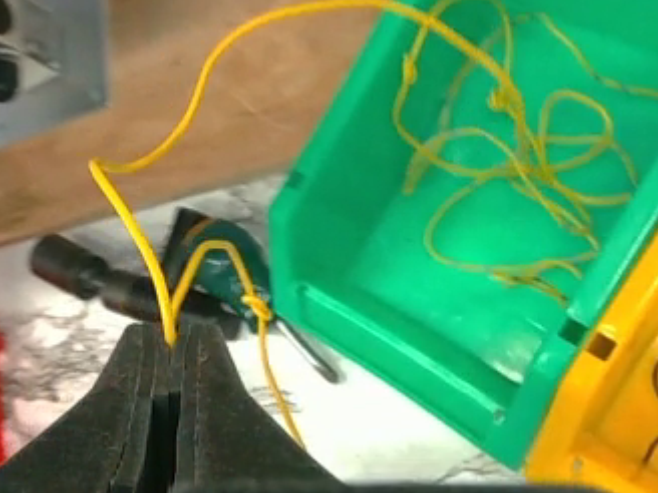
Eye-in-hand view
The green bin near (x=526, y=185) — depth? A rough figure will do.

34 centimetres

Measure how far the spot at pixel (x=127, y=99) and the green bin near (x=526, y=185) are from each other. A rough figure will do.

22 centimetres

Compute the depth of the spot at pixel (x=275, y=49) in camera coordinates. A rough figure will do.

40 centimetres

